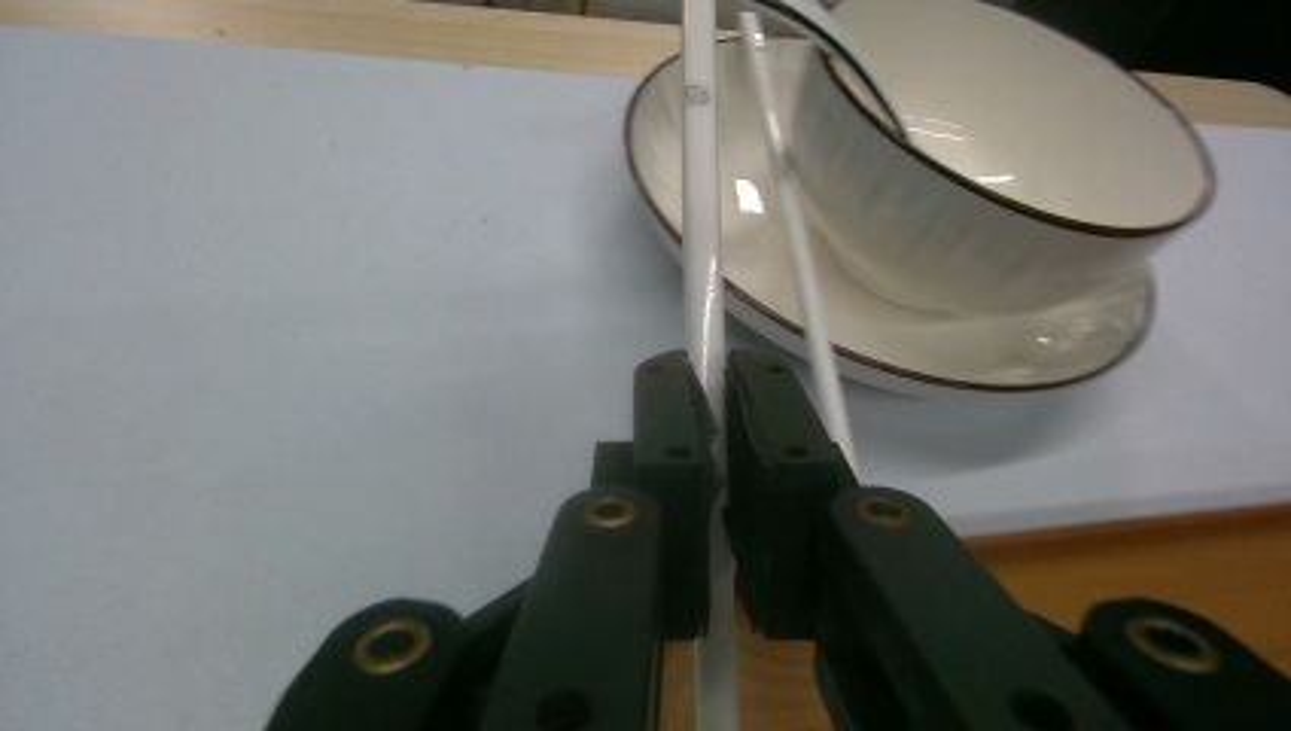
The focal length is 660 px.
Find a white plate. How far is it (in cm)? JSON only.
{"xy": [927, 354], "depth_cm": 20.5}
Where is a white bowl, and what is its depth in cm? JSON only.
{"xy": [994, 214], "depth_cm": 15.2}
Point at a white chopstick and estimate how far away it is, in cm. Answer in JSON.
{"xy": [787, 199], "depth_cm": 19.3}
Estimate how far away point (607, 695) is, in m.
0.051
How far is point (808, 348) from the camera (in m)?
0.163
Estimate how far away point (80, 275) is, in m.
0.170
